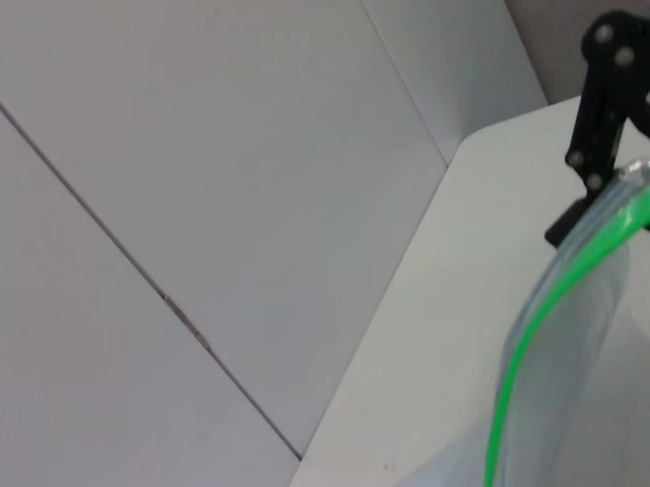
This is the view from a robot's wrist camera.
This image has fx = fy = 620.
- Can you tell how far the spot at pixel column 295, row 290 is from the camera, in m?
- 0.486 m
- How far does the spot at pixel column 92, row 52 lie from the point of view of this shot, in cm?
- 38.1 cm
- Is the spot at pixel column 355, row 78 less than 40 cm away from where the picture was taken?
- No
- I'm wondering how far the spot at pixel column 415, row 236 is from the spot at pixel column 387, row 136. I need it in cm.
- 10.5 cm
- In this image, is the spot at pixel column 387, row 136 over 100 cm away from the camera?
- No
